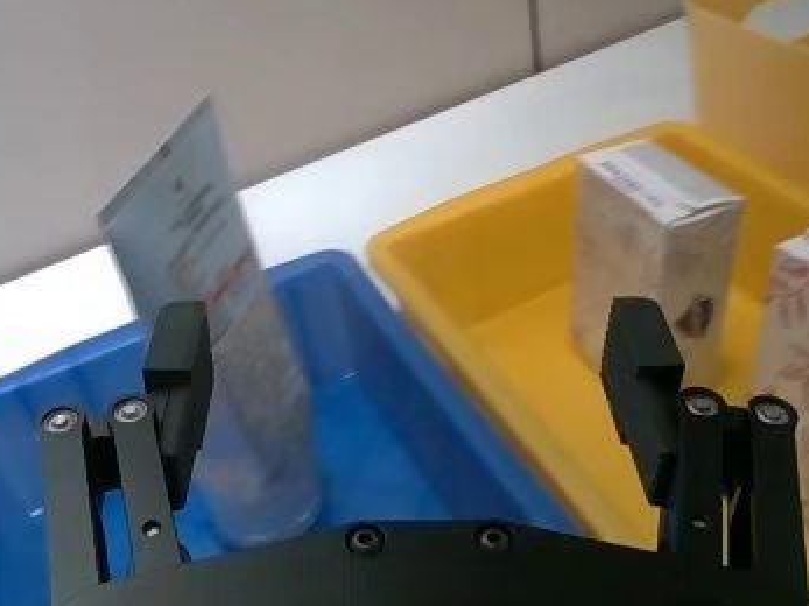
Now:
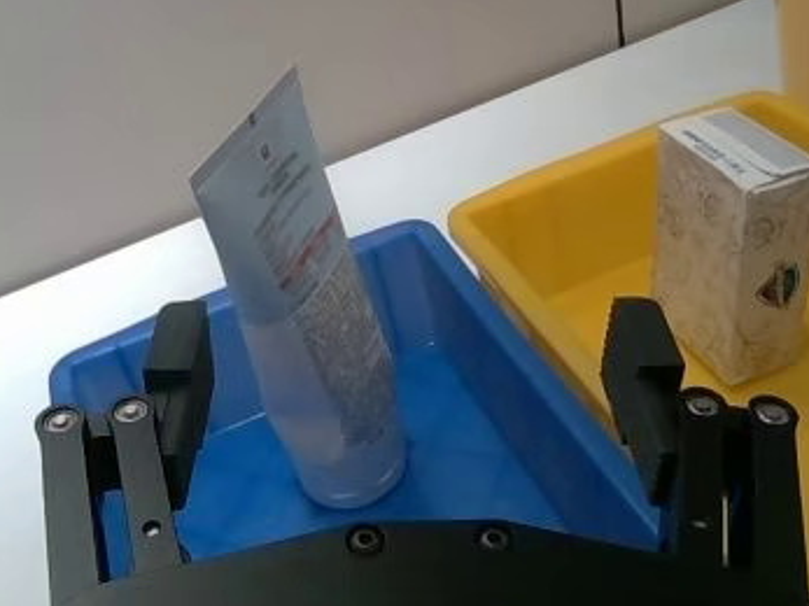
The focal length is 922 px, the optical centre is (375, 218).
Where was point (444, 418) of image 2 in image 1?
[362, 453]
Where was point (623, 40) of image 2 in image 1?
[538, 66]
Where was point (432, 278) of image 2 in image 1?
[350, 310]
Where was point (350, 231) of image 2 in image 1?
[266, 263]
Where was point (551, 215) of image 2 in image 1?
[470, 245]
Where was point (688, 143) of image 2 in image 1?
[606, 174]
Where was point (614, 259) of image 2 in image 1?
[529, 290]
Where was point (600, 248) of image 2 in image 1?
[518, 277]
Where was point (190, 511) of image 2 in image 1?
hidden
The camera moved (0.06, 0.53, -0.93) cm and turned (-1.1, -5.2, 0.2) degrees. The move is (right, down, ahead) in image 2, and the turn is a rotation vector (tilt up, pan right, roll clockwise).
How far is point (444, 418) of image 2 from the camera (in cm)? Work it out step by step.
In image 1: (362, 453)
Lens distortion: small
With the camera's turn undone = (362, 453) rotated by (1.1, 5.2, -0.2) degrees = (446, 435)
Parallax in y = 435 - 418 = 17 px
Pixels from centre = 435 - 218 = 217 px
Depth = (focal length * move down - pixels from centre * move ahead) / parallax = (922 * 0.53 - 217 * (-0.93)) / 17 = (488.66 - (-201.81)) / 17 = 690.47 / 17 = 40.6 cm
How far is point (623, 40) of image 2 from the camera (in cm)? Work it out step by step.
In image 1: (538, 66)
Lens distortion: small
With the camera's turn undone = (538, 66) rotated by (1.1, 5.2, -0.2) degrees = (626, 44)
Parallax in y = 44 - 40 = 4 px, too small to triangulate
Estimated depth ≈ 69.9 cm
